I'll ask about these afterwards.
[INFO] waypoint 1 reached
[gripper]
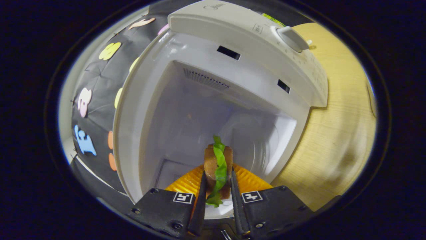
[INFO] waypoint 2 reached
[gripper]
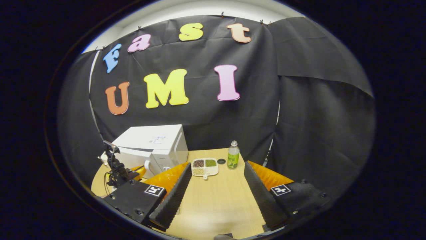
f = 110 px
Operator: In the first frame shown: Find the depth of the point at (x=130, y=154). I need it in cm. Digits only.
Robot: 8.5
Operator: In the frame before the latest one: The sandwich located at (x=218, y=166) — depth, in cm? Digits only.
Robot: 10.6
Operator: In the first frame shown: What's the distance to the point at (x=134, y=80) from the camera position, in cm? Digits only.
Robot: 6.7
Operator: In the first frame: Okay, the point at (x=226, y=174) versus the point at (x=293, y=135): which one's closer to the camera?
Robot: point at (x=226, y=174)
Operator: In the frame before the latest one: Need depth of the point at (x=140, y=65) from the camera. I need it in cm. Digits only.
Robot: 6.2
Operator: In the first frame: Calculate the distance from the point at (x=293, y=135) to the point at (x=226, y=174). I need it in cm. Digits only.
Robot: 11.8
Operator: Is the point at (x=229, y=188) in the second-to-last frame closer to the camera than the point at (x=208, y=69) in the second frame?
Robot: Yes
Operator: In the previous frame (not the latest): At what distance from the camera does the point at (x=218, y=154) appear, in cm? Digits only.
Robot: 11.4
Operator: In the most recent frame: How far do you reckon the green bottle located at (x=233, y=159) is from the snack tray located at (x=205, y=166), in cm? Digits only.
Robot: 19.8
